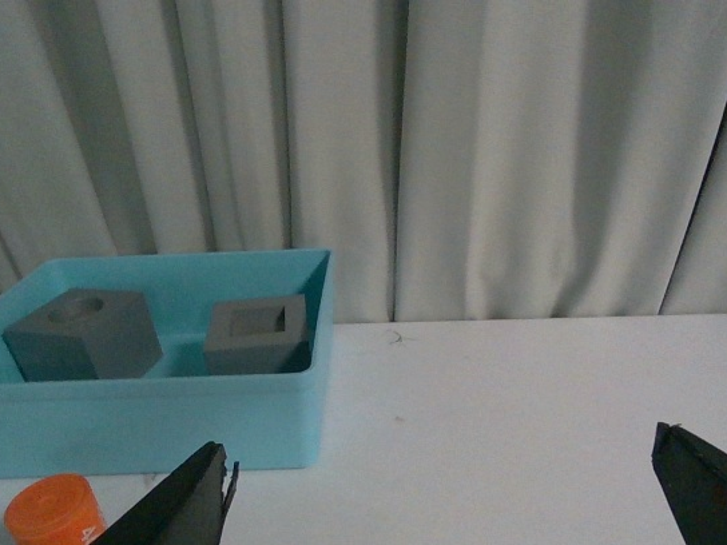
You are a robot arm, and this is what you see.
<question>If the orange cylinder at (52, 520) is the target, is a leftward correction in the camera view the wrong move?</question>
<answer>No.</answer>
<question>From the camera's view, to which side is the orange cylinder at (52, 520) displaced from the gripper, right or left?</question>
<answer>Left.</answer>
